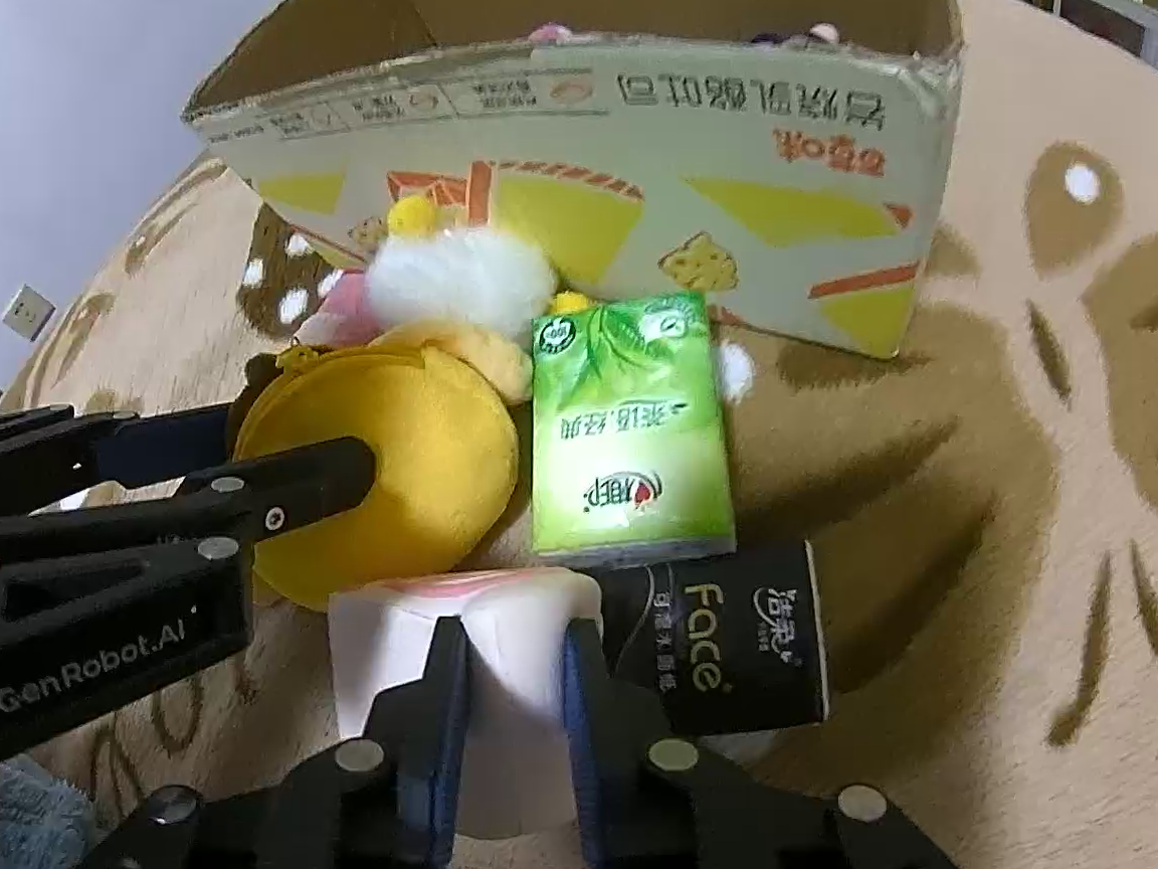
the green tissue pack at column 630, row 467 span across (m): 0.051
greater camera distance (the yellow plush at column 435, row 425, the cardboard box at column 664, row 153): yellow plush
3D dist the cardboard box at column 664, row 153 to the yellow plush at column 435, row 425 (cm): 9.0
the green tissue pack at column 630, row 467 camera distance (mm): 156
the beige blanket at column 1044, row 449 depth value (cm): 13.6
